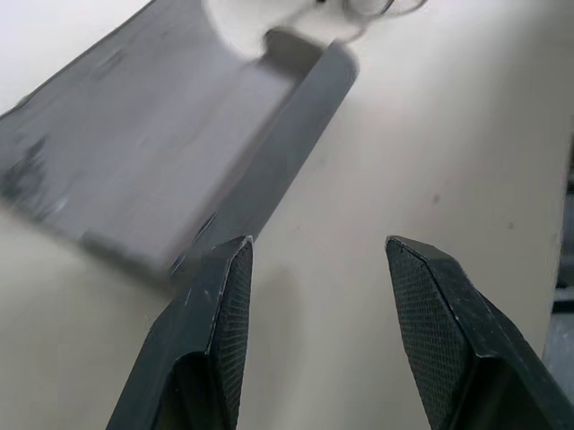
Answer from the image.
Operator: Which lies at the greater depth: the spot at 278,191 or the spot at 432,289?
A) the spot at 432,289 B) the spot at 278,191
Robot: B
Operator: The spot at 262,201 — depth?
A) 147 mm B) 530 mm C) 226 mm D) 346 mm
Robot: A
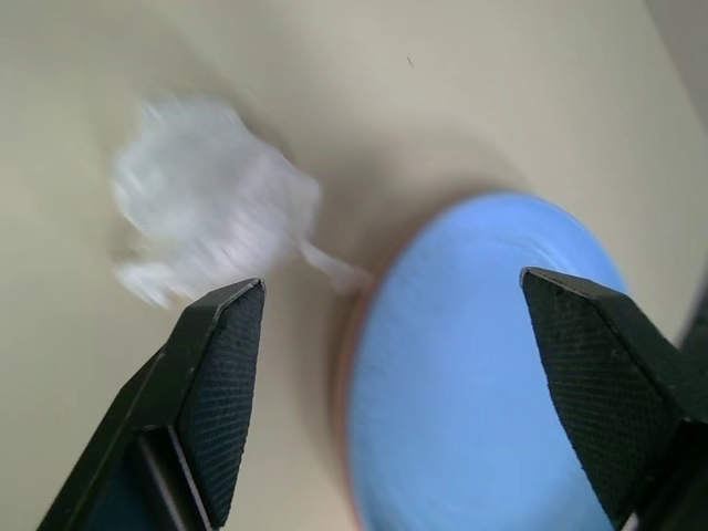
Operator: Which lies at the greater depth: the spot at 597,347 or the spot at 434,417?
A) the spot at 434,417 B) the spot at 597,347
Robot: A
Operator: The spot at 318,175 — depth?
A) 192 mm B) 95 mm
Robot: A
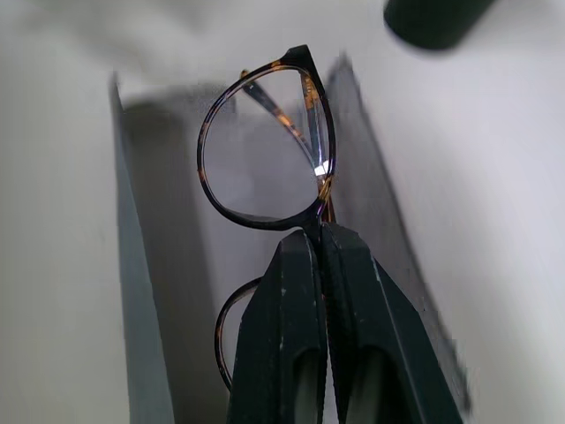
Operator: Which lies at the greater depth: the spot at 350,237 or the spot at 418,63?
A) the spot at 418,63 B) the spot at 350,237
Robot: A
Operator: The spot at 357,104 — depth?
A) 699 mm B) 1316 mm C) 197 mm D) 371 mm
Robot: C
